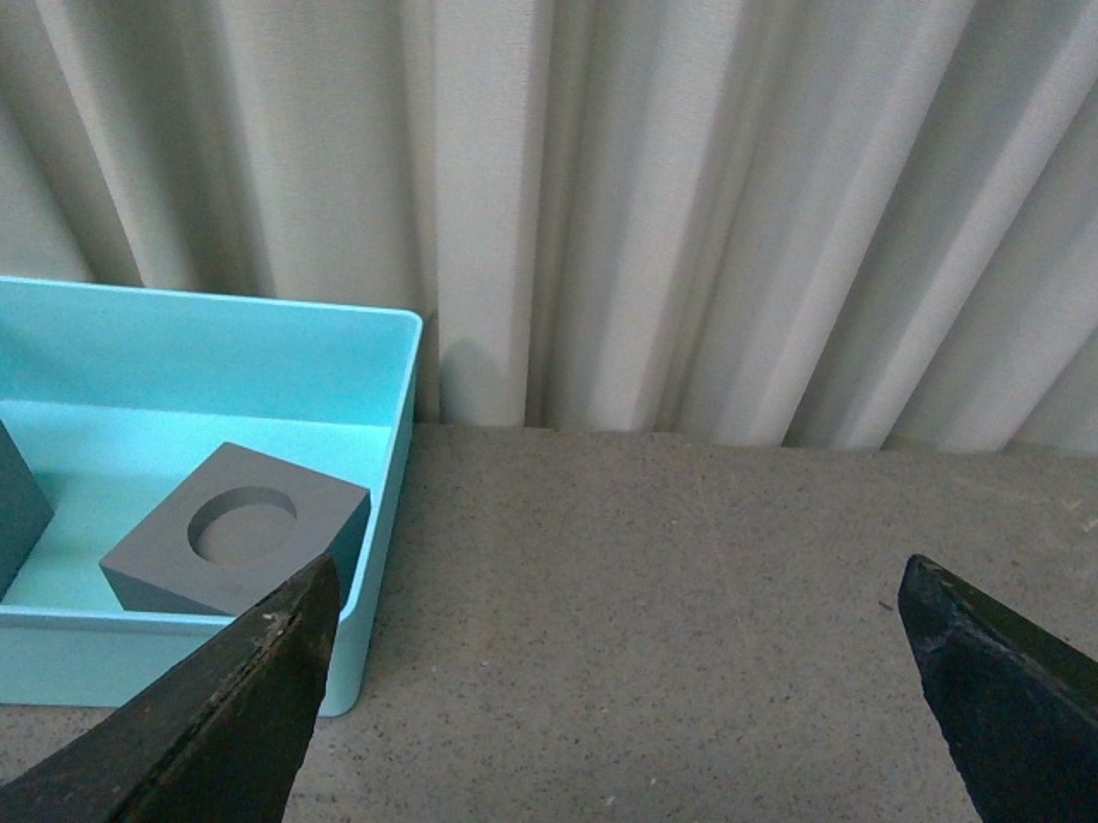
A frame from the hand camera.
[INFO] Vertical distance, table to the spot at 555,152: 20.6 cm.
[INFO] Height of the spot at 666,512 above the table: 0.0 cm.
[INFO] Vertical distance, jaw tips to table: 27.1 cm.
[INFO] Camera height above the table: 35.1 cm.
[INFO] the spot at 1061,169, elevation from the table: 23.1 cm.
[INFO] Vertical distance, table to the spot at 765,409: 2.9 cm.
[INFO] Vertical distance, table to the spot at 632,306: 11.0 cm.
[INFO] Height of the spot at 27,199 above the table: 15.5 cm.
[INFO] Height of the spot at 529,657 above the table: 0.0 cm.
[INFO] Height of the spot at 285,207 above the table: 16.1 cm.
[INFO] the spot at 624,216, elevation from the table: 17.1 cm.
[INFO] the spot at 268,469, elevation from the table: 8.1 cm.
